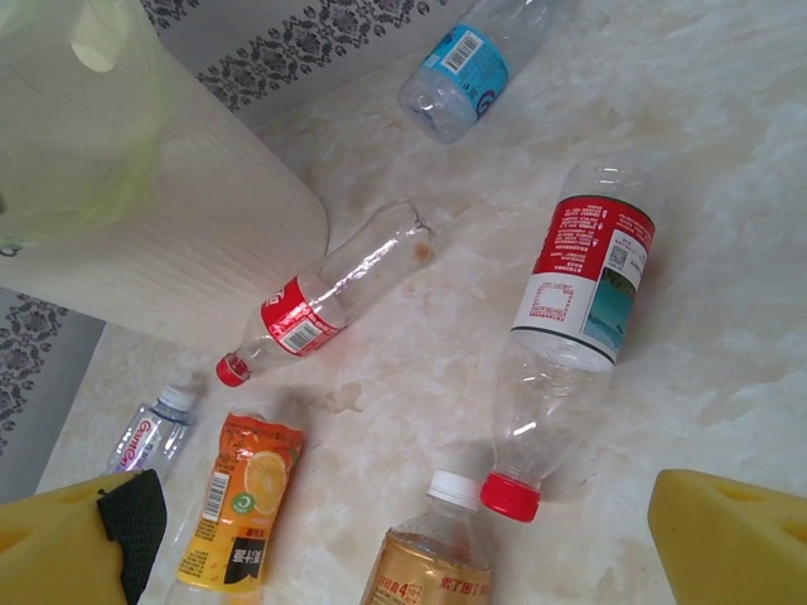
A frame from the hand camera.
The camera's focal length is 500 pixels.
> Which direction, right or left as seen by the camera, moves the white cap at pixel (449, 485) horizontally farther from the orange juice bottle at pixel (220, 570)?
right
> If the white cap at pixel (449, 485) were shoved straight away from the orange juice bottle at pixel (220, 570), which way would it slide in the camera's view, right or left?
right
